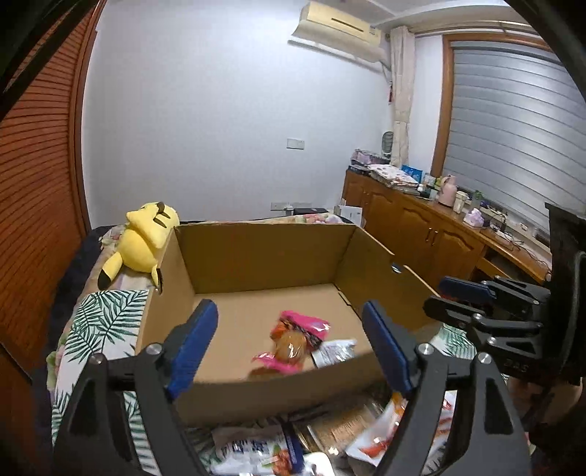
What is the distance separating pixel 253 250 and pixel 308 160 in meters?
1.88

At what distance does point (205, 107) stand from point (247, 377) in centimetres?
186.8

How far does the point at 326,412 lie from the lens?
0.19 m

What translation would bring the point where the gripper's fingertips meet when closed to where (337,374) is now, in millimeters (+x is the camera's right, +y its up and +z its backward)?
(36, -67, -21)

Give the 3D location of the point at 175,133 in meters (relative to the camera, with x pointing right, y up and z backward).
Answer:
(-0.925, 0.885, -1.485)

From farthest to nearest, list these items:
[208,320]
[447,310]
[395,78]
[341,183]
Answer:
[341,183]
[395,78]
[447,310]
[208,320]

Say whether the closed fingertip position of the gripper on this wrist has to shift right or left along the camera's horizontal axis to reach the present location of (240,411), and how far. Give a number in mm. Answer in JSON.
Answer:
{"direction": "left", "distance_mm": 43}

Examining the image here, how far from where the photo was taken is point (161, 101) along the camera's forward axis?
4.251 ft

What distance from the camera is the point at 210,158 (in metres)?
1.71

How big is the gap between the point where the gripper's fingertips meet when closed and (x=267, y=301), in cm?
24.5

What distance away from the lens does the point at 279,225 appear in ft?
1.12

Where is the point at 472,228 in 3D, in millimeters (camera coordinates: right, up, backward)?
(1115, 90, -1051)

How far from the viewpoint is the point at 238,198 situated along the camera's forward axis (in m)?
1.98

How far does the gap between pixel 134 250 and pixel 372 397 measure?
0.81m

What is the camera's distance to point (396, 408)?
0.603 ft

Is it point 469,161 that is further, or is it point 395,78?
point 395,78

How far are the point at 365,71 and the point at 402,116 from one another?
63.3 cm

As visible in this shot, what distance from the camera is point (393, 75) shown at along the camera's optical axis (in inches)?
61.33

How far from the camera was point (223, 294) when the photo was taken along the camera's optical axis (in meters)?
0.36

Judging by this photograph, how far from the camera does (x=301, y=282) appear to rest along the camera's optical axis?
406 millimetres

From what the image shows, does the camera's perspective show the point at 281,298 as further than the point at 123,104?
No

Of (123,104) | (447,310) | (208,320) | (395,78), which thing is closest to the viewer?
(208,320)

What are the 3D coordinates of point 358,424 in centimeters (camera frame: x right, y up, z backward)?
(7.2, -19.1, -17.3)

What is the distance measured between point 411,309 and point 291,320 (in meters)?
0.17

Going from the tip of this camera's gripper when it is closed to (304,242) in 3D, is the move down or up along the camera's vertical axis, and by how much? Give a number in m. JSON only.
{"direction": "up", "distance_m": 0.037}

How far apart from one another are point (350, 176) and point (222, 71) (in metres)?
1.57

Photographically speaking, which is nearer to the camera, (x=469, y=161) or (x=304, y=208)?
(x=469, y=161)
